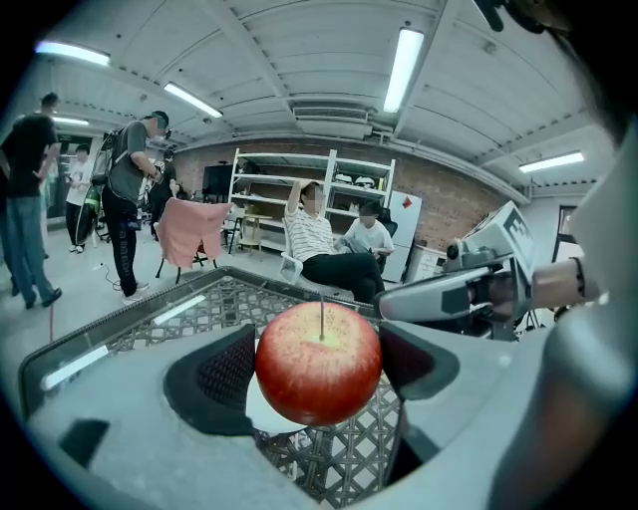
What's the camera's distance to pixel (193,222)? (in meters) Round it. roughly 1.02 m
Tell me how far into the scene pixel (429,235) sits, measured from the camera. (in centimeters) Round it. roughly 284 cm
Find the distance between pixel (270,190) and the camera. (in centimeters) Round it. roughly 325 cm
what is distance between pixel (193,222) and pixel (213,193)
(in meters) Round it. roughly 3.04 m
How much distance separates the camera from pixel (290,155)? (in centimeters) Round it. roughly 246 cm
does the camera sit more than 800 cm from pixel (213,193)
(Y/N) N
